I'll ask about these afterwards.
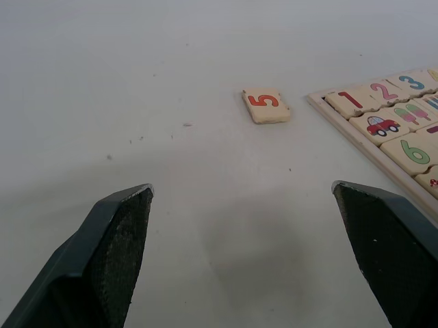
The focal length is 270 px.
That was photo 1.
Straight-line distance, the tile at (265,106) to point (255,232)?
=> 4 inches
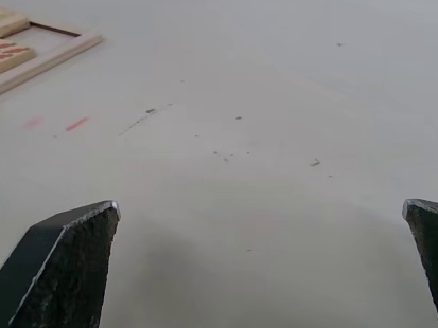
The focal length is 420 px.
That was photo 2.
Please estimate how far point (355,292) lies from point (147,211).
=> 3 inches
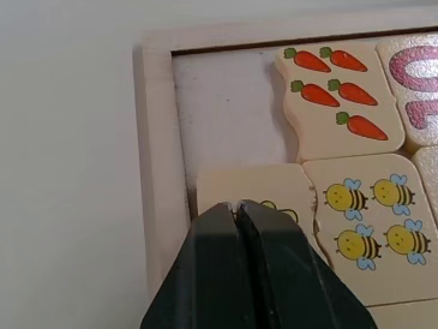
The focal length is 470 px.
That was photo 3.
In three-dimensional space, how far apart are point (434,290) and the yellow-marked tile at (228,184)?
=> 2 inches
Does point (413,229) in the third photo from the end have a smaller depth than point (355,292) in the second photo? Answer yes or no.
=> Yes
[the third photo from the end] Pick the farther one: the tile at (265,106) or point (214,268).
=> The tile at (265,106)
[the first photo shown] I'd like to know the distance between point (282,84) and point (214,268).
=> 6 inches
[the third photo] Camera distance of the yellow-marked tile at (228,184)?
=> 4 inches
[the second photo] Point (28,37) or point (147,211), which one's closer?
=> Point (147,211)
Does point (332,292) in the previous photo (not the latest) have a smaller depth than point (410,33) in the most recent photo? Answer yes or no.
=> Yes
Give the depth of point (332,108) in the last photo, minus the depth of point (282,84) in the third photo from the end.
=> -4 inches
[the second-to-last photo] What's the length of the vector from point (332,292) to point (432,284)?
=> 1 inch
